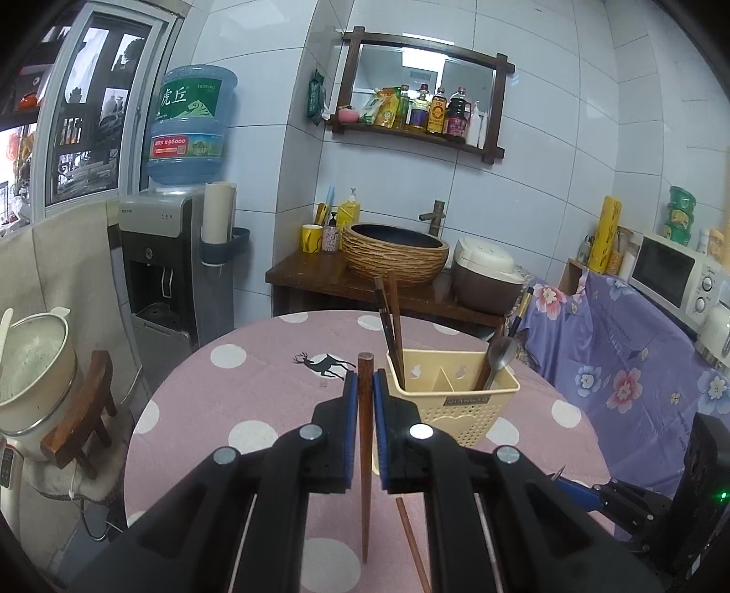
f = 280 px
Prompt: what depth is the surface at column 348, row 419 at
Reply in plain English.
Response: Somewhere near 3 inches.

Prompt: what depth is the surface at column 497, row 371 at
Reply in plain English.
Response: Somewhere near 12 inches.

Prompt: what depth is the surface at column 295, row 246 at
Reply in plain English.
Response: Somewhere near 43 inches.

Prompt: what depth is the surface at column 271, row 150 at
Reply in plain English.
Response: Somewhere near 30 inches.

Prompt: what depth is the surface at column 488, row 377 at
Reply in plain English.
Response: Somewhere near 12 inches.

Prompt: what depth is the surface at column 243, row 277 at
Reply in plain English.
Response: Somewhere near 38 inches.

